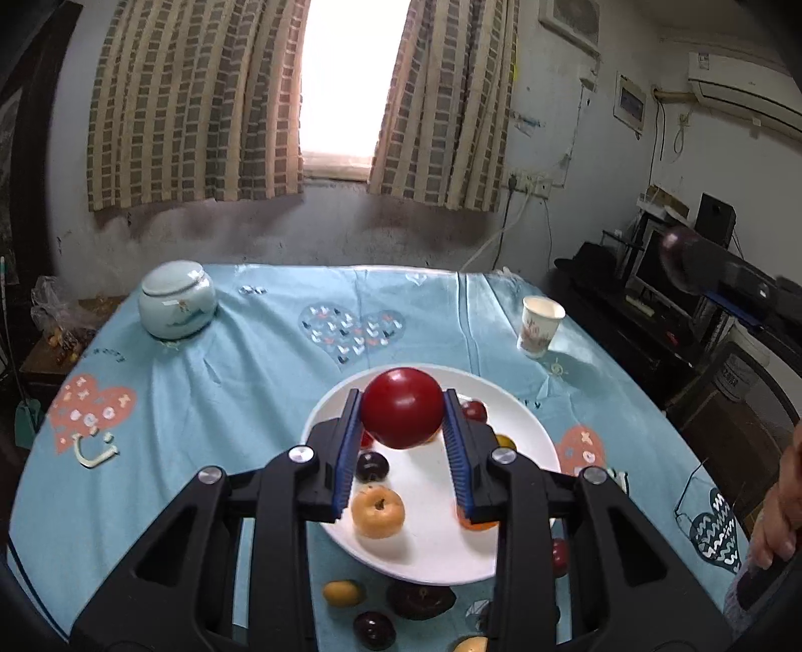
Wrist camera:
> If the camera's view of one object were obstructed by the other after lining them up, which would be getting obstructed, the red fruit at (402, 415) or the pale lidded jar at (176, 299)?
the pale lidded jar
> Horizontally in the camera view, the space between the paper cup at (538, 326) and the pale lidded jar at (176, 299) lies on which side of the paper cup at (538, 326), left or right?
left
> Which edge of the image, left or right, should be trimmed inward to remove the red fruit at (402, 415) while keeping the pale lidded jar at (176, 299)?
right
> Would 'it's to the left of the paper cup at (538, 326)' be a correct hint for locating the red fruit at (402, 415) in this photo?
yes
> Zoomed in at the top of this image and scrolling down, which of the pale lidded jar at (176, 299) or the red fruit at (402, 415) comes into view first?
the pale lidded jar
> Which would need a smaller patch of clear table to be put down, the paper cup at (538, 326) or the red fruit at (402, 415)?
the red fruit
